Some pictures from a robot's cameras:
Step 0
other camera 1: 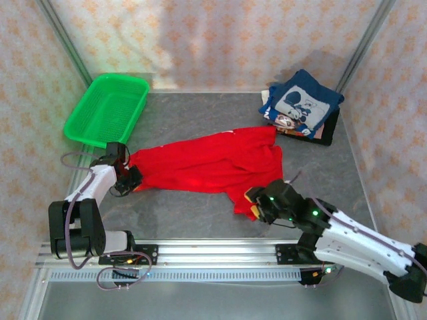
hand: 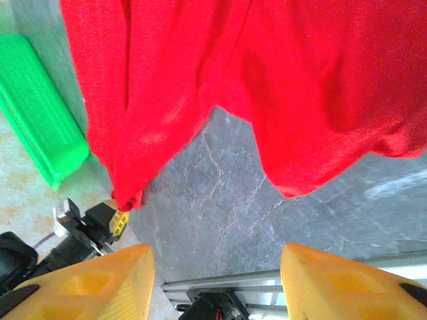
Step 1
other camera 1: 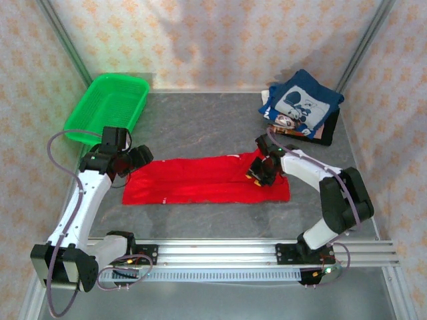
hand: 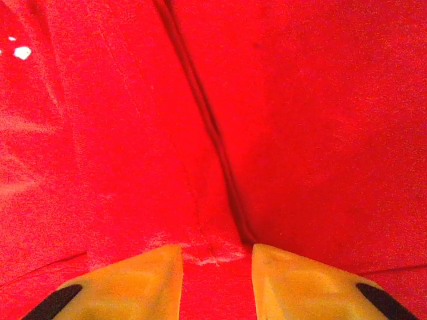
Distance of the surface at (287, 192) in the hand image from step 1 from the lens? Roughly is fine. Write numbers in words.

Ten centimetres

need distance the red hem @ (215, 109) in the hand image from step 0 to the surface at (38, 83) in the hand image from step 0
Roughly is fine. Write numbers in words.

Fifty-one centimetres

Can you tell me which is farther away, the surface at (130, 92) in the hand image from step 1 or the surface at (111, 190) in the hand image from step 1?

The surface at (111, 190) in the hand image from step 1

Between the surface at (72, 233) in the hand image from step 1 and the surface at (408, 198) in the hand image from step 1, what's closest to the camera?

The surface at (408, 198) in the hand image from step 1

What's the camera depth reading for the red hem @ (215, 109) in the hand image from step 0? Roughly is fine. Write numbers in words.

Twenty-five centimetres

